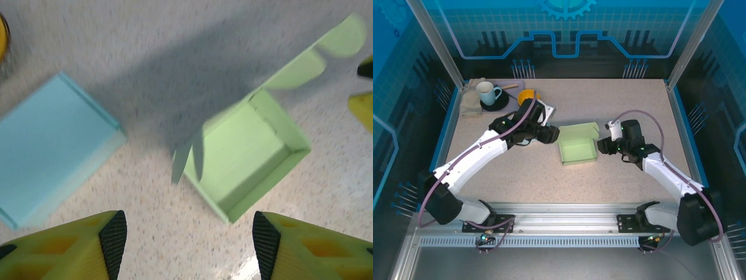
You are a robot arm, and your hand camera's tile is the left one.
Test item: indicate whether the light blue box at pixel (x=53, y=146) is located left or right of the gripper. left
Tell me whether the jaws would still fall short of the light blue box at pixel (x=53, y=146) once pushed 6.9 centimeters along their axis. yes
